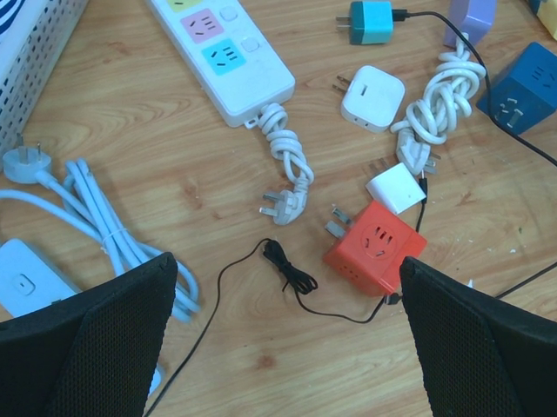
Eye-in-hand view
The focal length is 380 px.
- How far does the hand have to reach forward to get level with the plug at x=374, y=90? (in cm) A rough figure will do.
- 28cm.
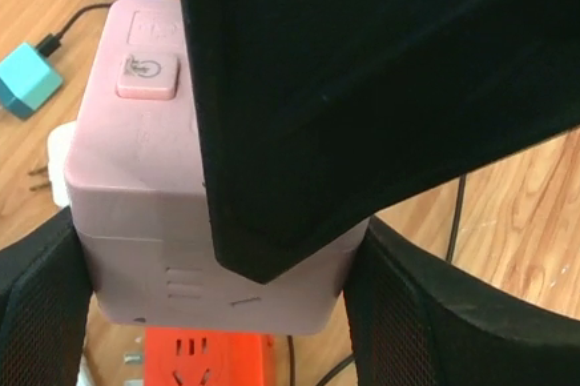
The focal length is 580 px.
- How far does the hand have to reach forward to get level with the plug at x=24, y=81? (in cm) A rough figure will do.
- 22cm.
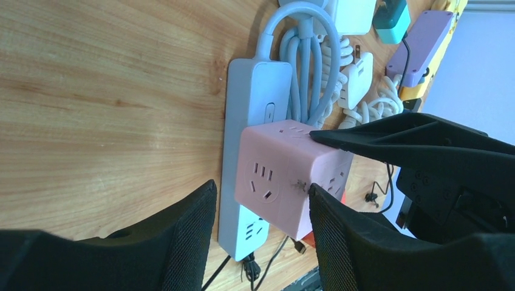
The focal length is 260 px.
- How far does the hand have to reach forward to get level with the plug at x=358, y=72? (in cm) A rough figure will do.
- 19cm.
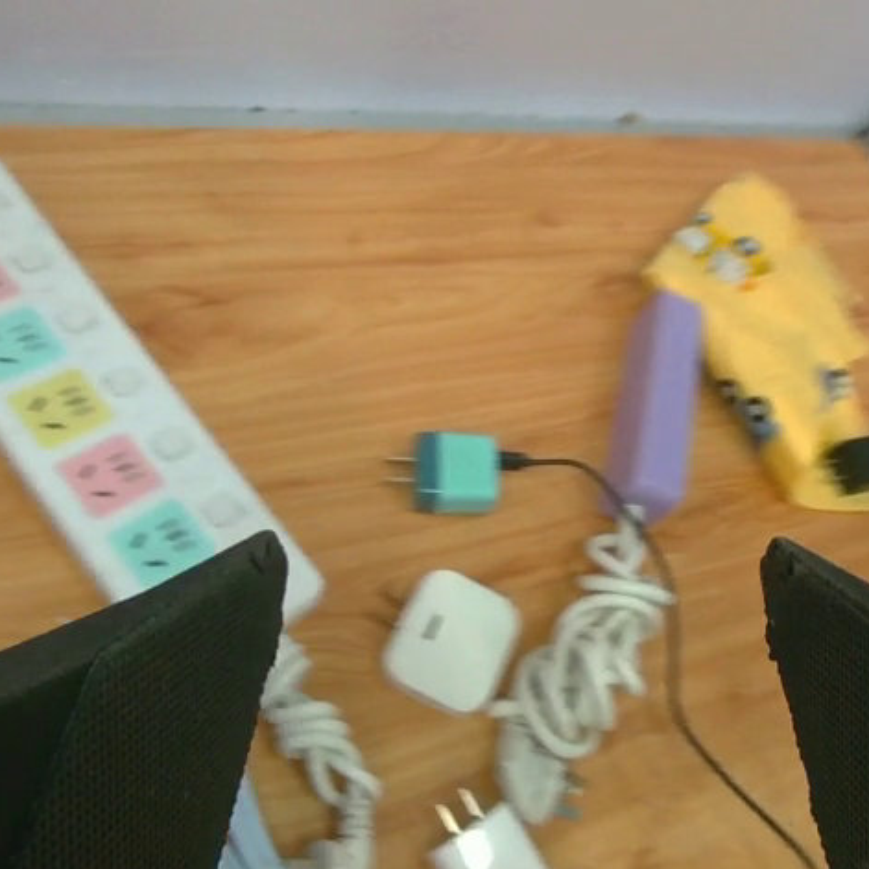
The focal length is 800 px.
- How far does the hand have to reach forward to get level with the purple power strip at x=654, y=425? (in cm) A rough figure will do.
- 23cm.
